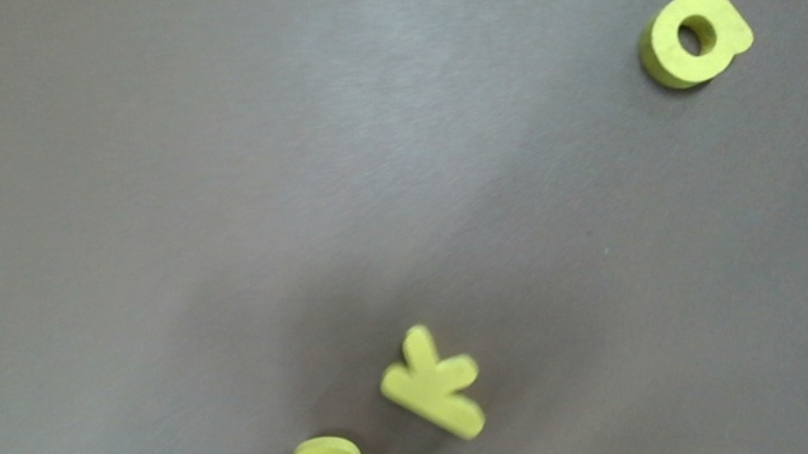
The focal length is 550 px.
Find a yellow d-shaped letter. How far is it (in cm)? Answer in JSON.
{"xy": [703, 9], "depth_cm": 15.3}
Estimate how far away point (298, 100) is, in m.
0.162
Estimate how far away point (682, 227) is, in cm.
16.4
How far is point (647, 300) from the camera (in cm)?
16.6
